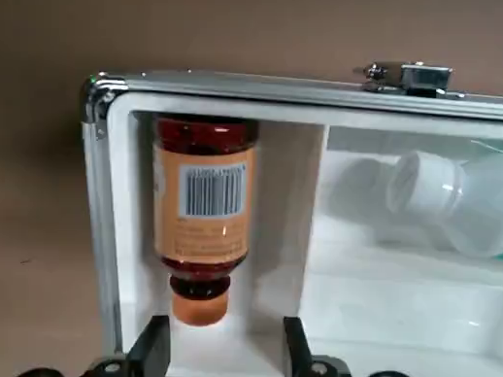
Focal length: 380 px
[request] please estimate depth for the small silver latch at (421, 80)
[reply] around 13 cm
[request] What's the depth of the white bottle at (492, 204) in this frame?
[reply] around 15 cm
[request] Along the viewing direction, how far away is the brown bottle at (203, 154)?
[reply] around 14 cm
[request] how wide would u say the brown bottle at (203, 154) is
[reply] around 4 cm
